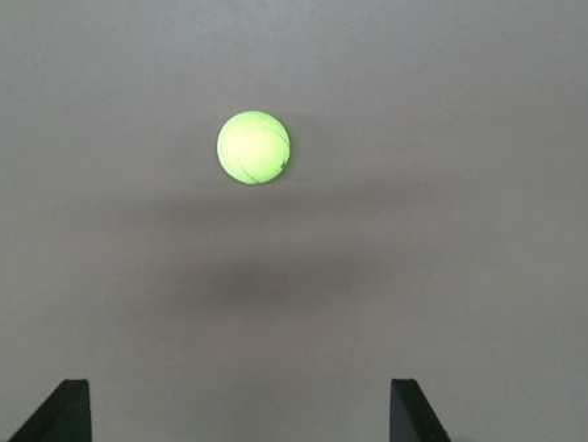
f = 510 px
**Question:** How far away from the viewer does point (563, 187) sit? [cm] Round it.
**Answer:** About 51 cm

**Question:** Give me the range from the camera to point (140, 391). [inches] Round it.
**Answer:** About 22 in

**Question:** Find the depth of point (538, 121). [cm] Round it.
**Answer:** About 50 cm

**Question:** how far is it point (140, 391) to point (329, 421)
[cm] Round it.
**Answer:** About 21 cm

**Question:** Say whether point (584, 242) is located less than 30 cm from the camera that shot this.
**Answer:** No

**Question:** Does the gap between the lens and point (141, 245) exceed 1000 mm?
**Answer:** No

